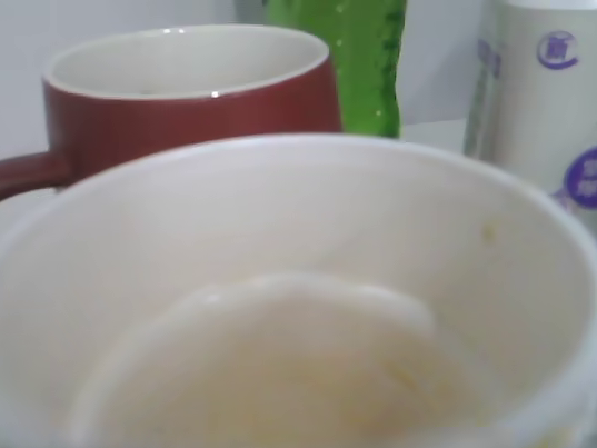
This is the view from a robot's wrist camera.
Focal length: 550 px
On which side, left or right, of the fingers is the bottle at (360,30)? Right
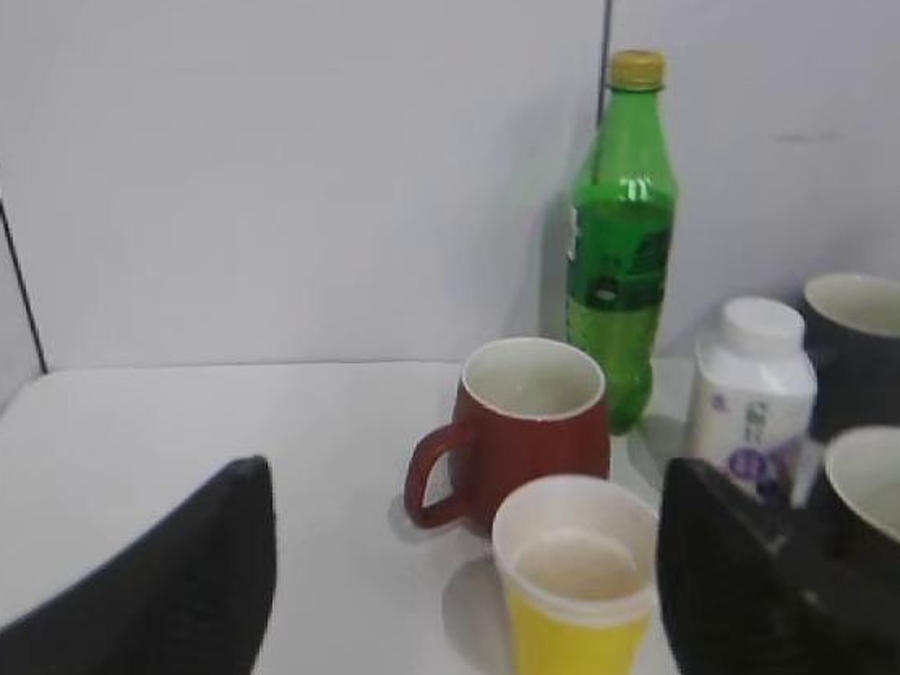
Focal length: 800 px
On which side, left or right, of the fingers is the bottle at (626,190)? Right
